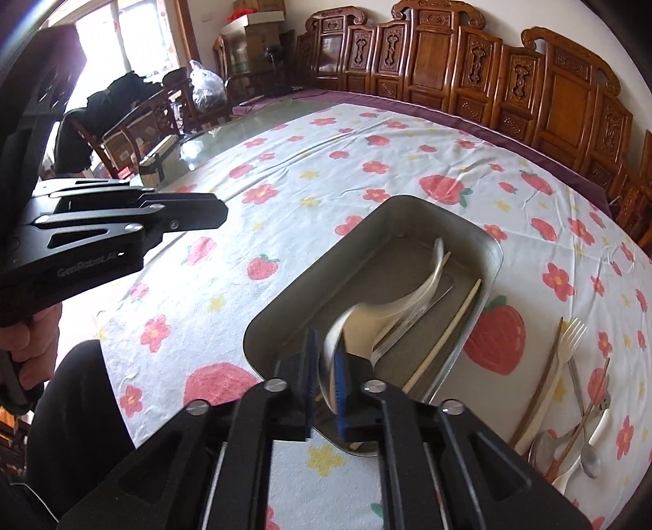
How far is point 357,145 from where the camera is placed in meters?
0.431

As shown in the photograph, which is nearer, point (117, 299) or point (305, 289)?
point (305, 289)

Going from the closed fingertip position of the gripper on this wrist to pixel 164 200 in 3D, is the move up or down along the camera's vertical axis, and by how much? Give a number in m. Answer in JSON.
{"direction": "up", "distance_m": 0.075}

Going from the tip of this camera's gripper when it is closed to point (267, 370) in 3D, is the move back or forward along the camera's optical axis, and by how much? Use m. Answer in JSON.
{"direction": "forward", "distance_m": 0.039}

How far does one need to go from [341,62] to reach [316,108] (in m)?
0.983

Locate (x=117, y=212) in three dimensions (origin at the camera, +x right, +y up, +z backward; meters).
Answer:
(-0.088, 0.027, -0.077)

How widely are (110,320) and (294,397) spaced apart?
318mm

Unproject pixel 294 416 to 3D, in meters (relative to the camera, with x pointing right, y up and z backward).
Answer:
(-0.009, -0.042, -0.066)

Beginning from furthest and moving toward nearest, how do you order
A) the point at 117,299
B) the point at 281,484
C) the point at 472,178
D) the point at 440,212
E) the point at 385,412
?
the point at 472,178 → the point at 117,299 → the point at 440,212 → the point at 281,484 → the point at 385,412

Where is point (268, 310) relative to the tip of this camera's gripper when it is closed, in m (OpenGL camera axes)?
(-0.040, 0.012, -0.040)

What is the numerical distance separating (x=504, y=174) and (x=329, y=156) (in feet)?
1.083

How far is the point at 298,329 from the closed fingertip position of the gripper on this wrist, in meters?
0.084

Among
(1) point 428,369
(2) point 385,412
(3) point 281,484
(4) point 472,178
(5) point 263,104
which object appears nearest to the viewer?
(2) point 385,412

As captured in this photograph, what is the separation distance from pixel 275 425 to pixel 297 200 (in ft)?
1.005

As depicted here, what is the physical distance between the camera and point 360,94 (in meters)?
1.142

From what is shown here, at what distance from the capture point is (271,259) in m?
0.270

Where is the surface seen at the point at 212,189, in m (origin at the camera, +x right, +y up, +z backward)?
(-0.195, 0.148, -0.387)

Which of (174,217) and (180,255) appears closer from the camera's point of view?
(174,217)

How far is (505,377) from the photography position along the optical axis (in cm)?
16.1

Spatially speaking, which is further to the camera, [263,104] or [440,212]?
[263,104]

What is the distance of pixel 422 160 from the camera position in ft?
1.245

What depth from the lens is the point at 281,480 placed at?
136mm

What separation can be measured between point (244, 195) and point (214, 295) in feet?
0.601

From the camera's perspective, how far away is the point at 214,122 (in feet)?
4.580

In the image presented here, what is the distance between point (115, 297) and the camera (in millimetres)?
260

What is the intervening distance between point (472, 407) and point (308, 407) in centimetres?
16.1

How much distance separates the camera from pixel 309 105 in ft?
2.247
